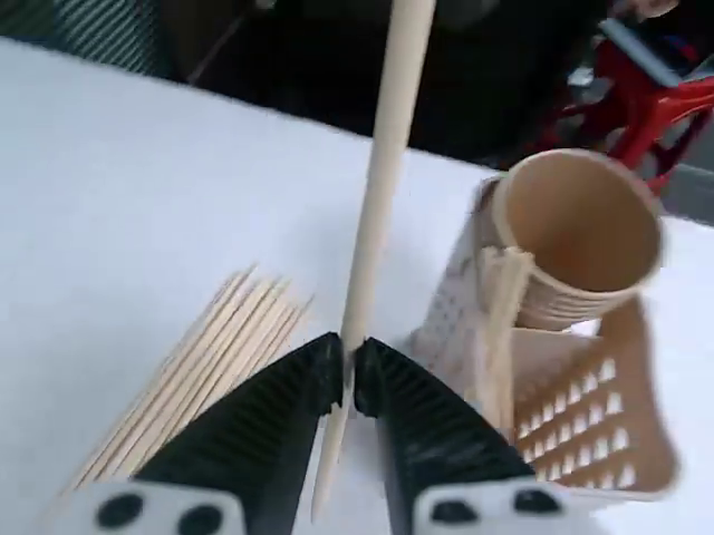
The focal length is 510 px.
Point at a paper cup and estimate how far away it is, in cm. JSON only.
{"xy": [571, 206], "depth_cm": 25.0}
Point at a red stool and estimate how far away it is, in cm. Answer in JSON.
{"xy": [638, 105], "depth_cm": 115.9}
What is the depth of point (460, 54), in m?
0.639
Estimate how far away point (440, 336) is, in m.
0.280
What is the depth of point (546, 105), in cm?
69.8
